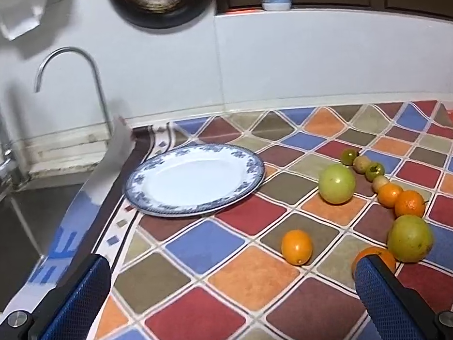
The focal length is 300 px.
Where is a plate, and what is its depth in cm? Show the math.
Pixel: (191, 180)
Edges: (124, 194), (263, 165)
Size in pixels = √((263 − 124)² + (194 − 165)²) = 142 px
True size ≈ 21.3 cm
Depth = focal length × true size / size in pixels = 300 × 21.3 / 142 = 45.0 cm
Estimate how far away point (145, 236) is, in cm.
34.8
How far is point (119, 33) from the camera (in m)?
0.522
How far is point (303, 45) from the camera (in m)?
0.554
